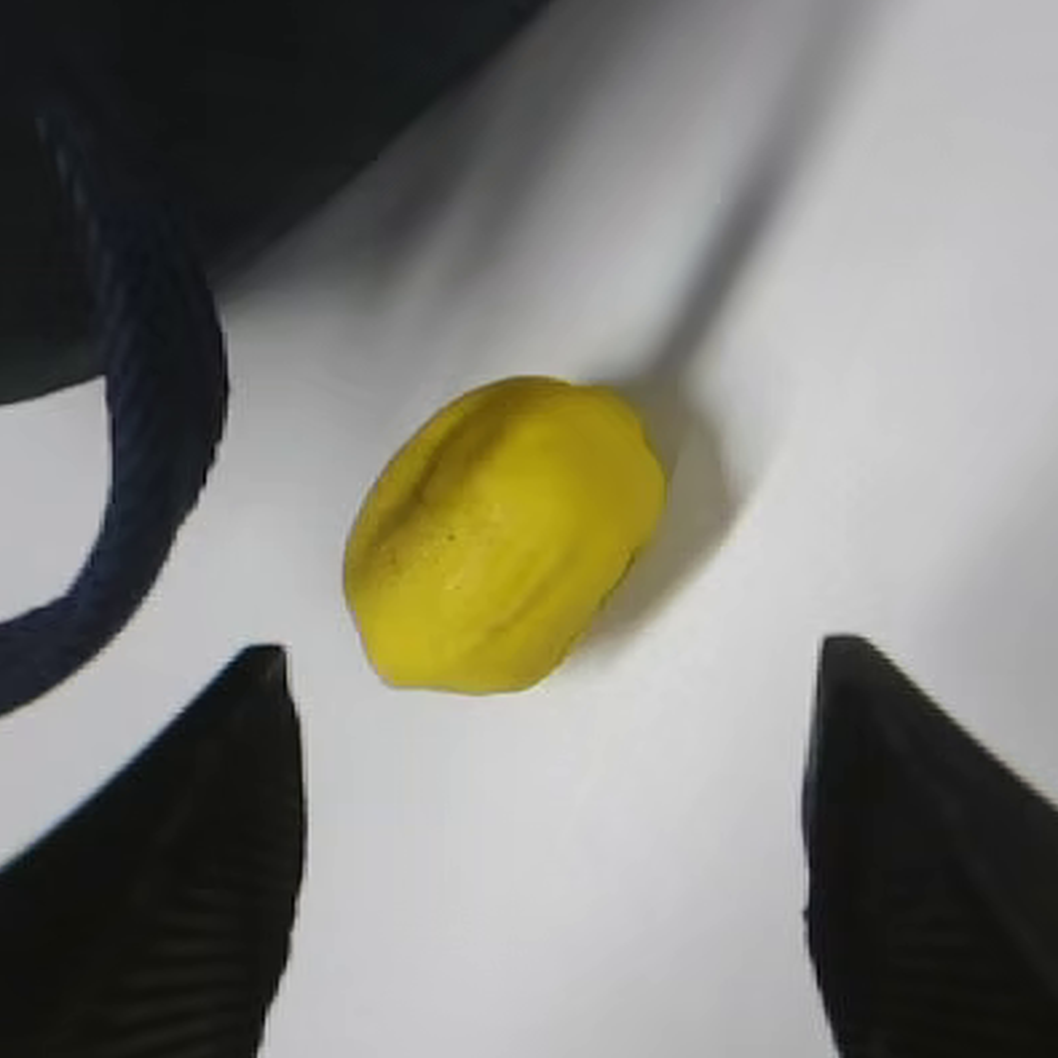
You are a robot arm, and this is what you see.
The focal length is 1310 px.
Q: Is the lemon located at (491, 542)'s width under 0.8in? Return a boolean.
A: false
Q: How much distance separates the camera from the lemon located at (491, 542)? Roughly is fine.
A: ~9in
